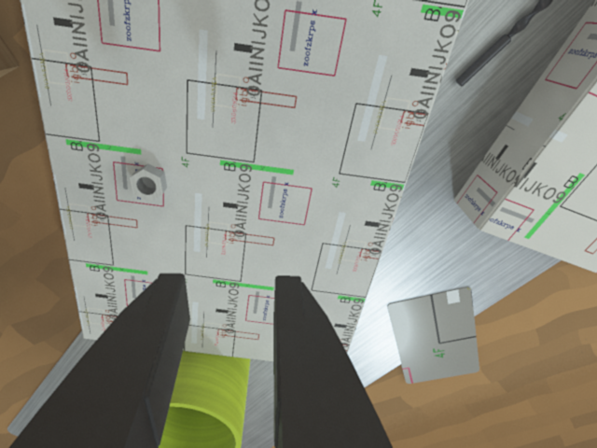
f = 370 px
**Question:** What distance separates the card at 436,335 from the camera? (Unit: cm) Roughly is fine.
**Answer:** 27 cm.

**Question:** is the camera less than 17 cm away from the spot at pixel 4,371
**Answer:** No.

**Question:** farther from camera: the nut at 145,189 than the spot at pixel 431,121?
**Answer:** No.

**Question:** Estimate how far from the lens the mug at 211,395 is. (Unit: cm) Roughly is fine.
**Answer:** 20 cm.

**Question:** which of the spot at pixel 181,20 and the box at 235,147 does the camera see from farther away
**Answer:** The box at 235,147.

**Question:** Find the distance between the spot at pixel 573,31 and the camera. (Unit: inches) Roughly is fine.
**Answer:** 7 in.

